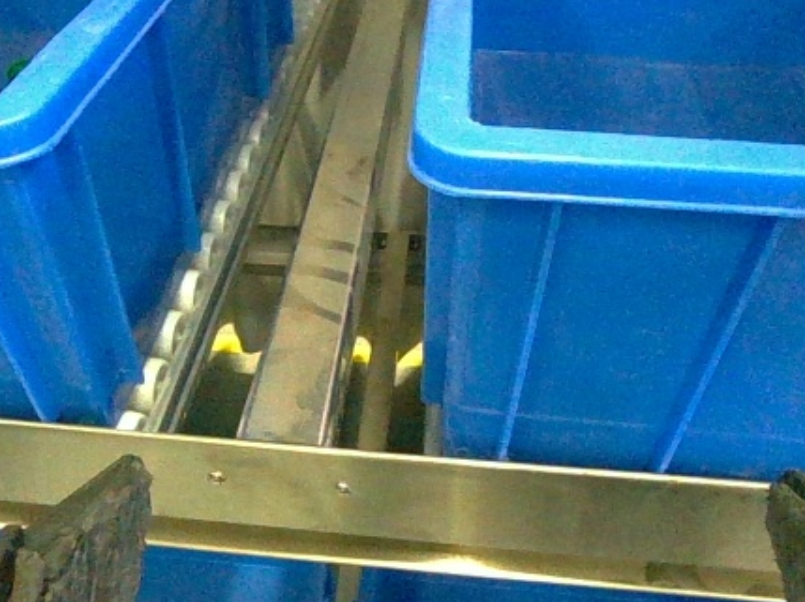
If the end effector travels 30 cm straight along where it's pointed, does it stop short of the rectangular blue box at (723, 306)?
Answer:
nope
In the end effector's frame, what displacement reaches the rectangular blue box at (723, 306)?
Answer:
right by 100 mm, then down by 45 mm, then forward by 131 mm
